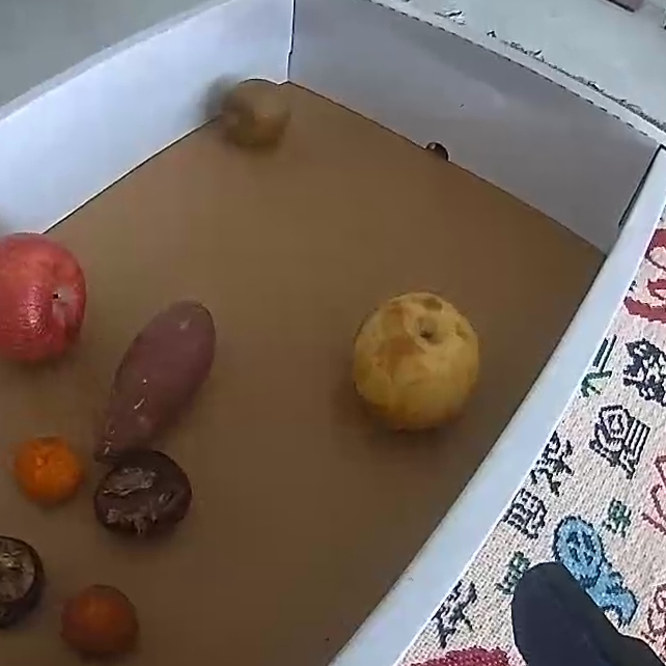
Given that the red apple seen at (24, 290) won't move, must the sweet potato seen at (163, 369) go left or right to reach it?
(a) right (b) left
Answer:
b
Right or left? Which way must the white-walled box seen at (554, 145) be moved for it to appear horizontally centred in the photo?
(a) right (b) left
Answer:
b
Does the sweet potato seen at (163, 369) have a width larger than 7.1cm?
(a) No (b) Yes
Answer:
a
